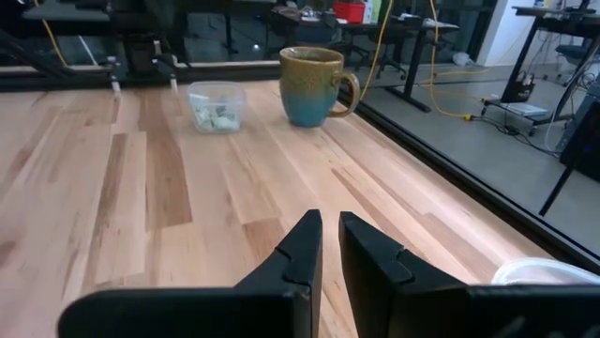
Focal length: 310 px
The estimated distance from the packets near (220, 114) to the brown mug near (314, 85) is 15 cm.
The real-world width of the brown mug near (314, 85) is close to 12 cm.
